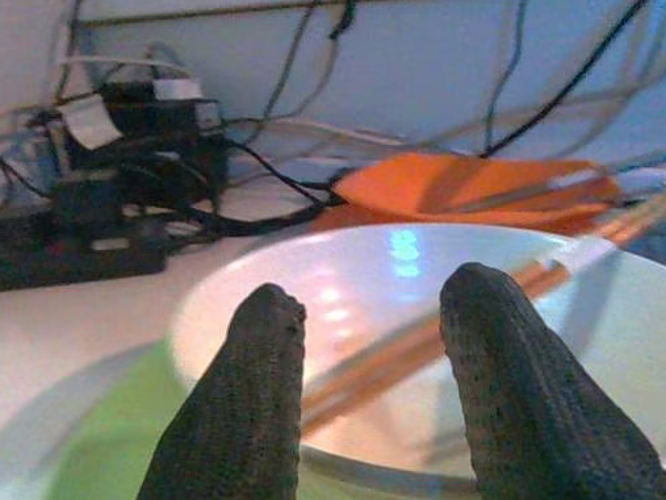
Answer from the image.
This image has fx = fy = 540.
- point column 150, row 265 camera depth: 396 mm
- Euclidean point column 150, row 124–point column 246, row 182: 120 mm
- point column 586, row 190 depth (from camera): 365 mm
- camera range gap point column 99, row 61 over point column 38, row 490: 424 mm
